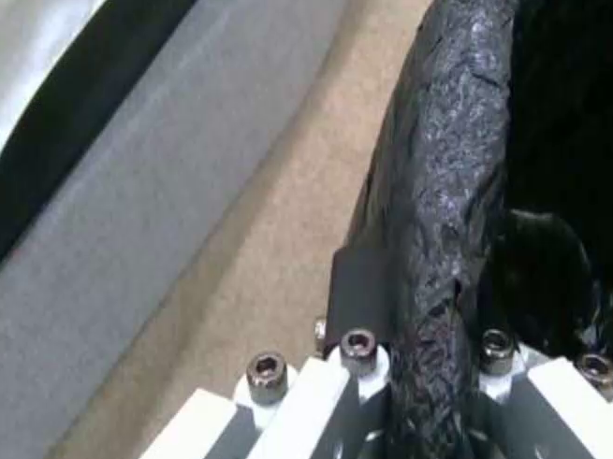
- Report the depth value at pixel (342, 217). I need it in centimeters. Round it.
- 54 centimeters
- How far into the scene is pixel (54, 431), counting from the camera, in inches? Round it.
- 18 inches
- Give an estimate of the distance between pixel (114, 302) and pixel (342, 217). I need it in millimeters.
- 248 millimeters
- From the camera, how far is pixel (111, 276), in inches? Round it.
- 17 inches
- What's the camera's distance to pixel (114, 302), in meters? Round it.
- 0.46 meters
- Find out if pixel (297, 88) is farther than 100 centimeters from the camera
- no
